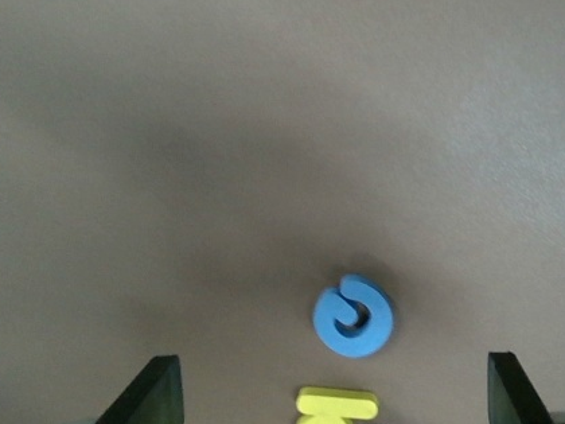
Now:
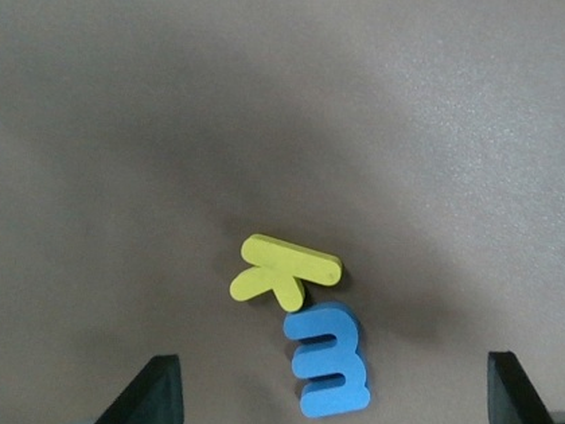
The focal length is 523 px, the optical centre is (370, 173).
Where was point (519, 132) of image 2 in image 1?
[493, 272]
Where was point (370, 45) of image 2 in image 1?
[363, 230]
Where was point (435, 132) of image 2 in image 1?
[427, 285]
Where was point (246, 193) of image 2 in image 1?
[293, 359]
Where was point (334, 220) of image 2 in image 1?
[364, 366]
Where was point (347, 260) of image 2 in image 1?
[381, 394]
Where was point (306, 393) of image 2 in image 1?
out of view
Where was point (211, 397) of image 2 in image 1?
out of view
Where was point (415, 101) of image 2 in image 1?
[406, 265]
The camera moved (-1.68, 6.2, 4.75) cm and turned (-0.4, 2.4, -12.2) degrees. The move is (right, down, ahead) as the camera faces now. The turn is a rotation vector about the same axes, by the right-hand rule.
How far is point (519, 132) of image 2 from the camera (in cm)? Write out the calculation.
In image 1: (493, 272)
Lens distortion: small
Corrected for the turn = (493, 272) rotated by (0.4, -2.4, 12.2) degrees = (447, 289)
Shift in y = 289 - 132 = 157 px
Pixels from centre = 289 - 173 = 116 px
Depth = (focal length * move down - pixels from centre * move ahead) / shift = (523 * 6.2 - 116 * 4.75) / 157 = (3242.6 - 551) / 157 = 2691.6 / 157 = 17.1 cm
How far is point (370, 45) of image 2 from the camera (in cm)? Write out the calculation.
In image 1: (363, 230)
Lens distortion: small
Corrected for the turn = (363, 230) rotated by (0.4, -2.4, 12.2) degrees = (330, 221)
Shift in y = 221 - 45 = 176 px
Pixels from centre = 221 - 173 = 48 px
Depth = (focal length * move down - pixels from centre * move ahead) / shift = (523 * 6.2 - 48 * 4.75) / 176 = (3242.6 - 228) / 176 = 3014.6 / 176 = 17.1 cm
